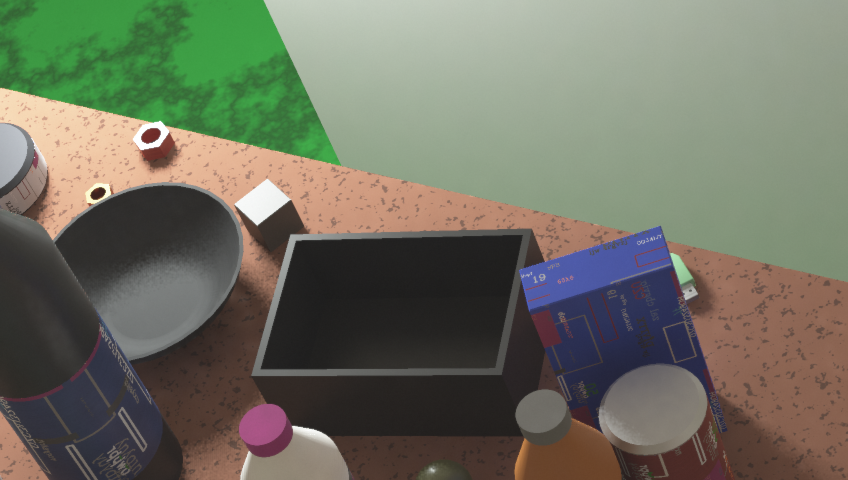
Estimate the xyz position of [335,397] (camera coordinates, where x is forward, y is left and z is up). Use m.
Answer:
(1.651, 0.059, -0.105)

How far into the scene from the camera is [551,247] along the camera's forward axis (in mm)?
1741

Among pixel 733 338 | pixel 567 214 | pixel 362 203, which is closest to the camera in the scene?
pixel 733 338

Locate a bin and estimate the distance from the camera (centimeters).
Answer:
(402, 327), 172.9 centimeters

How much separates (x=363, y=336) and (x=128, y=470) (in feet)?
0.64

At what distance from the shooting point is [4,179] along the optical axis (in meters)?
1.89

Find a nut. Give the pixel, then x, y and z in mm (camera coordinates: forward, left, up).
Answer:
(151, 135), at (1916, 210, 81)

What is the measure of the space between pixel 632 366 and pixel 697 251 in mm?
189

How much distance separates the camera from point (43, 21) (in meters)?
3.41

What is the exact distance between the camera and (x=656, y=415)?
147.5 cm

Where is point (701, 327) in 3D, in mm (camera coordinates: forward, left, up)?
(1661, -186, -59)

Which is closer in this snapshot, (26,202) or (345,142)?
(26,202)

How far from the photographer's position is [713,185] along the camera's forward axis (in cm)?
221.6

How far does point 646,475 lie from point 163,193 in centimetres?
50.7

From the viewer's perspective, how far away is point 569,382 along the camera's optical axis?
5.048 feet

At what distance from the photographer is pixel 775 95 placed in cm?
206.6

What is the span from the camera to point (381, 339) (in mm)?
1728

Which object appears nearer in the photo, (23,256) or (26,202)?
(23,256)

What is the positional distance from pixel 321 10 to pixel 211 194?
52.0cm
